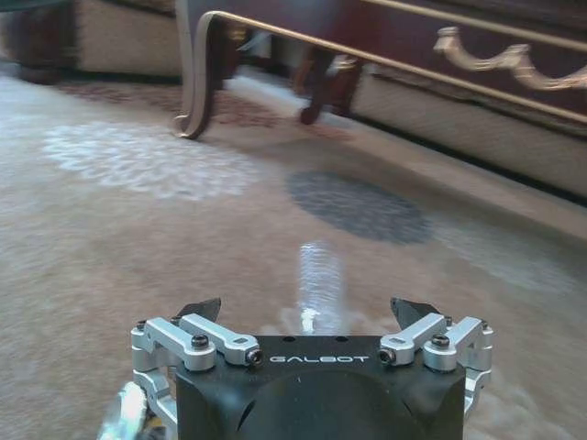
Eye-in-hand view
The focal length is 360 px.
In this image, the depth of the spot at (143, 413) is roughly 9.5 inches.
